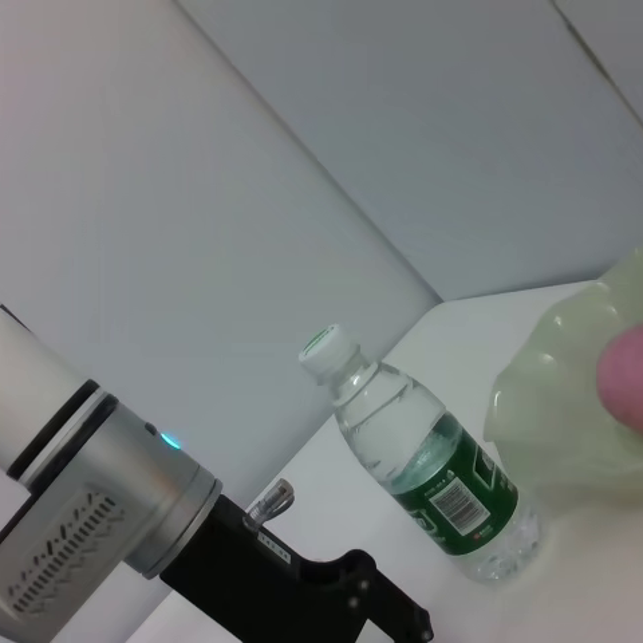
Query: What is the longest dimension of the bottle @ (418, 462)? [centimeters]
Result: About 18.0 cm
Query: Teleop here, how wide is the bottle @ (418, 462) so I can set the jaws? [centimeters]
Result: About 5.8 cm
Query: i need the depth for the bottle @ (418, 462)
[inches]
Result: About 17.9 in
